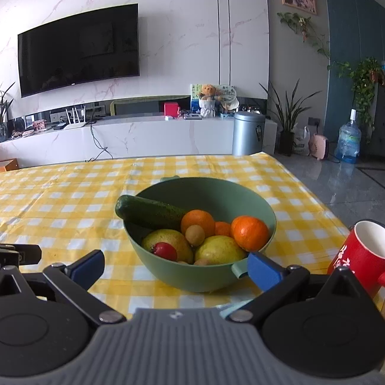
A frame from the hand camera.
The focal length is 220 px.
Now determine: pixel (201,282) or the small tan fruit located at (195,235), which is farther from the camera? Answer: the small tan fruit located at (195,235)
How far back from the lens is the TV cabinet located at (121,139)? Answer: 68.9 inches
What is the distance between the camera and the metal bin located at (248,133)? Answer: 63.0 inches
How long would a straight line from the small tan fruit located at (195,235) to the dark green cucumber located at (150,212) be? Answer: 2.4 inches
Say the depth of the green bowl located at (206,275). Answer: 8.3 inches
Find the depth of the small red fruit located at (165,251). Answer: 9.0 inches
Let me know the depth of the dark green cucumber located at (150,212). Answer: 10.6 inches
